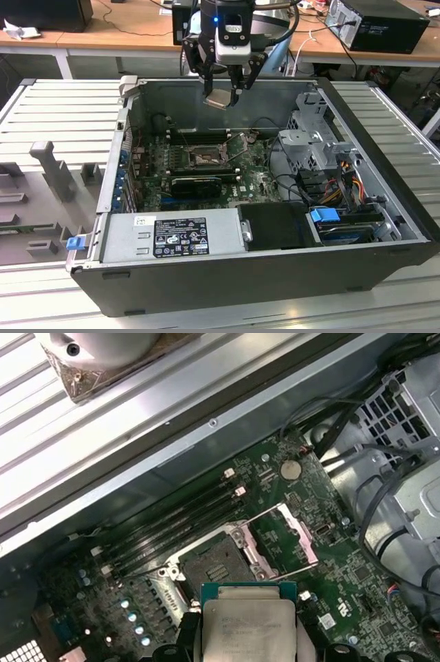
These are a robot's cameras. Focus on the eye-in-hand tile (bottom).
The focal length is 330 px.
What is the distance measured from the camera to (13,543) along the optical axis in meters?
0.185

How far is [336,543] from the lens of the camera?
1.055ft

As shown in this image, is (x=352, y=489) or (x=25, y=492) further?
(x=25, y=492)

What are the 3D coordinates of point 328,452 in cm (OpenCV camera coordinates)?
(11.4, -4.7, 34.6)

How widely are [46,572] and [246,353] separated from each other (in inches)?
12.18

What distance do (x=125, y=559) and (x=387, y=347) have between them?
0.297m

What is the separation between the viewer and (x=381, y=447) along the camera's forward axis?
1.054 ft

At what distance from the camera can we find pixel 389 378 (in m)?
0.263

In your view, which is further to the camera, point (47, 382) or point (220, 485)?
point (47, 382)

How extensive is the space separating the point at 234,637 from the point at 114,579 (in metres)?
0.198

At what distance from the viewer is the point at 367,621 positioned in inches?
12.40

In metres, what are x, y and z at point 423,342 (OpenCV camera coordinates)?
(0.152, -0.116, 0.241)

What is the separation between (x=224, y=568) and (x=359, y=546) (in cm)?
13.0

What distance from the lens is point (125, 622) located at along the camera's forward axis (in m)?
0.325

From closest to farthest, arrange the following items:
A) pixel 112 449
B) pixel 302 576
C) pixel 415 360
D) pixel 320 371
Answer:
1. pixel 320 371
2. pixel 415 360
3. pixel 302 576
4. pixel 112 449

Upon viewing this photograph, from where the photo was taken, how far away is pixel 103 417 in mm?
366

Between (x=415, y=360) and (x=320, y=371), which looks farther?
(x=415, y=360)

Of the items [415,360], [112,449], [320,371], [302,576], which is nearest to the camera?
[320,371]

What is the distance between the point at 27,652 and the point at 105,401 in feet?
0.836

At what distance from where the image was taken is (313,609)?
317 mm

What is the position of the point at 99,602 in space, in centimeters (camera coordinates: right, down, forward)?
(-11.9, 10.4, 32.8)

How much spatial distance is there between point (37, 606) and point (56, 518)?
17.0cm

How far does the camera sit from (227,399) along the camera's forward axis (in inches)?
7.25
